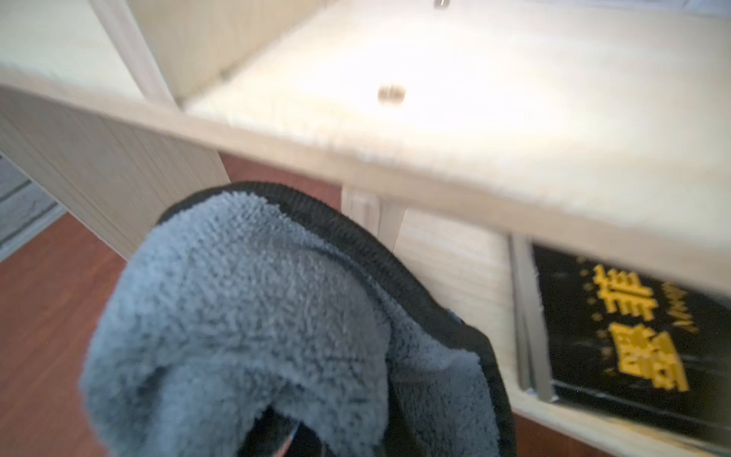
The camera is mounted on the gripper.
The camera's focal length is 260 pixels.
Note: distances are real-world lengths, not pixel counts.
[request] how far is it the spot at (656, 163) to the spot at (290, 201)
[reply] 85 millimeters
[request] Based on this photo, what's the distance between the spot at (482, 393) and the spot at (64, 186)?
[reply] 317 millimeters
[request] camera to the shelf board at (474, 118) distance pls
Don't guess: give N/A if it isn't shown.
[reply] 68 millimeters
